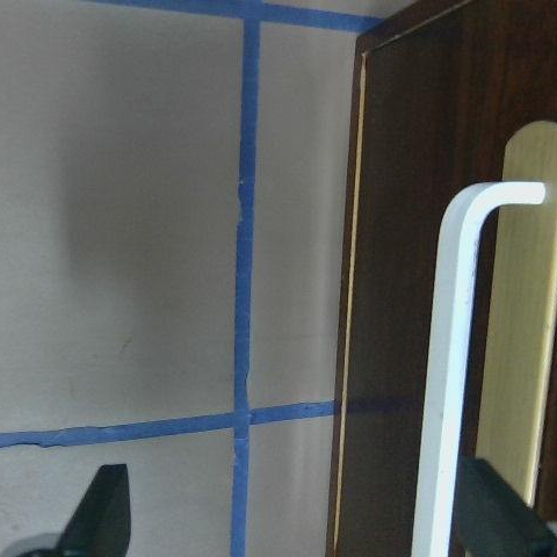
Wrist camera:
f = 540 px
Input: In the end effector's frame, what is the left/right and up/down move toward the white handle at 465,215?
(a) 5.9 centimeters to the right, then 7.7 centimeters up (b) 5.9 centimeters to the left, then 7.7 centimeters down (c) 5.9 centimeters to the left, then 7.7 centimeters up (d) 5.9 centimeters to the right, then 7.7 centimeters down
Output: (a)
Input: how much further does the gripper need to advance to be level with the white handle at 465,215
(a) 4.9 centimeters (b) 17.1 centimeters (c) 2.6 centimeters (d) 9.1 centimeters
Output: (c)
